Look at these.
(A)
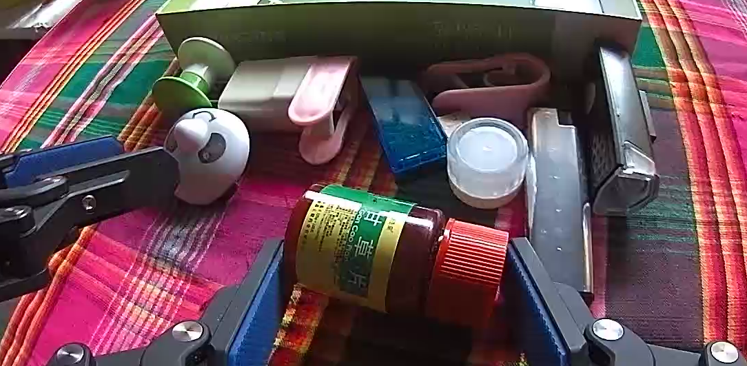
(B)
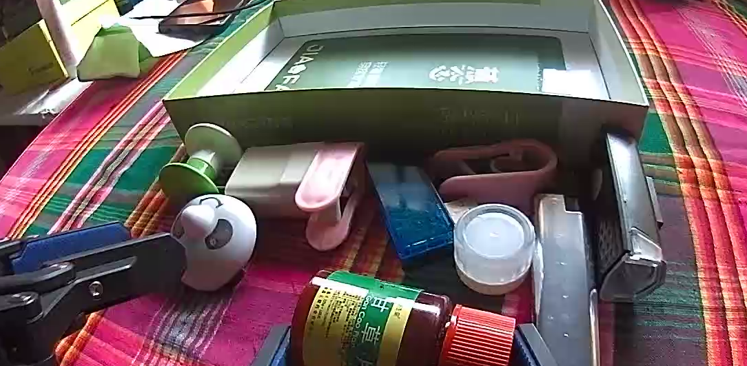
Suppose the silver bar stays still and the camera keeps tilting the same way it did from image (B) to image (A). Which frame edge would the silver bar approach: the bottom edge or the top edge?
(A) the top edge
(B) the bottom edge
A
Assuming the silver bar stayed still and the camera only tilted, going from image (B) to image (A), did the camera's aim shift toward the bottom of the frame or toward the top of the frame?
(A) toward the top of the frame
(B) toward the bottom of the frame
B
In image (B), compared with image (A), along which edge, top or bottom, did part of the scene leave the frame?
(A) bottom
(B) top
A
